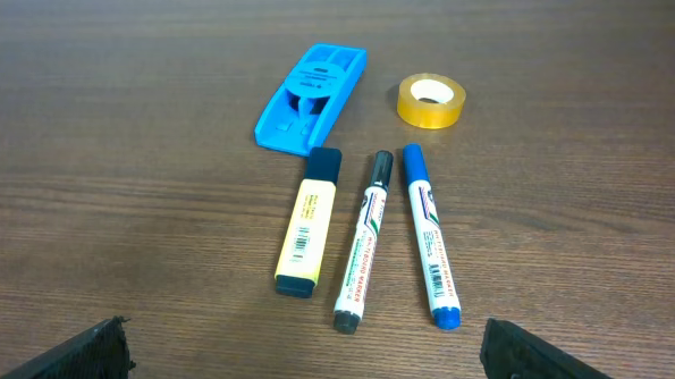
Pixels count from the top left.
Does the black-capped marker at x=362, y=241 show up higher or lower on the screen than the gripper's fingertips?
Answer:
higher
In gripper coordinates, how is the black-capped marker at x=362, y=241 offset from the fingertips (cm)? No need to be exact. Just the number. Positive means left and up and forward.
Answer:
(-3, -5, 13)
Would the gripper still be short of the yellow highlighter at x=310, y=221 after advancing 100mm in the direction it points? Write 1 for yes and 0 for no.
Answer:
1
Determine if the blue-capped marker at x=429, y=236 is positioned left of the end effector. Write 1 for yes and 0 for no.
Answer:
0
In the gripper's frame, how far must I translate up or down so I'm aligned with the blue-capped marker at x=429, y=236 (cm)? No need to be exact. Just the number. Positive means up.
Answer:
-4
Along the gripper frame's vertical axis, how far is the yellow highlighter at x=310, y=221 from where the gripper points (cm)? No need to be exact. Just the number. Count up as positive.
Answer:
-4
